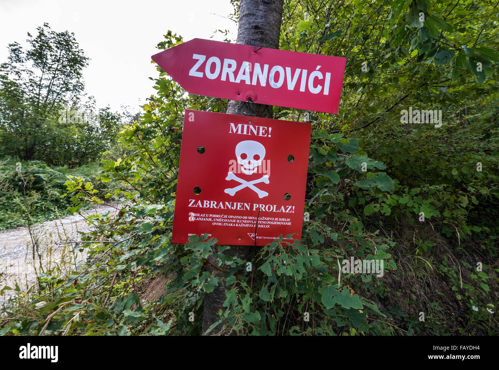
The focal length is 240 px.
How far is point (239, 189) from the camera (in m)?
0.73
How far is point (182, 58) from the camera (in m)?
0.71
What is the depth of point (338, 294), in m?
0.62
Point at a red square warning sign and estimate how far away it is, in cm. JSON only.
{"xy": [241, 178], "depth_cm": 73.3}
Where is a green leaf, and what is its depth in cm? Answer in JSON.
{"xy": [339, 298], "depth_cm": 61.8}
